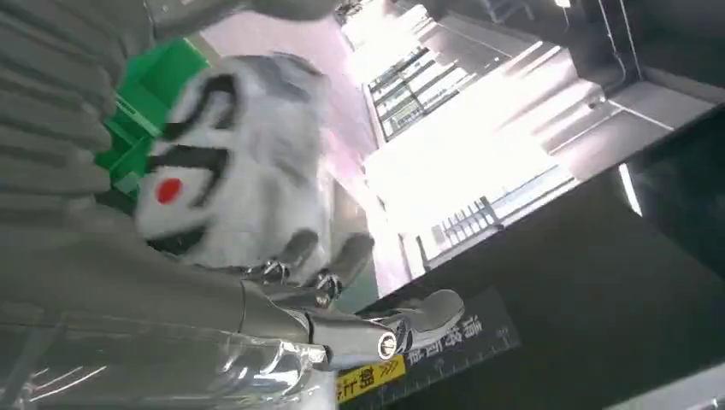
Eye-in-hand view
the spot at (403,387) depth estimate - 252 millimeters
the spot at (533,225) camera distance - 274 millimeters
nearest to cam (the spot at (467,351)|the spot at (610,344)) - the spot at (610,344)
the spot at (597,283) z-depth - 215 millimeters
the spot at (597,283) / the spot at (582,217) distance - 55 millimeters
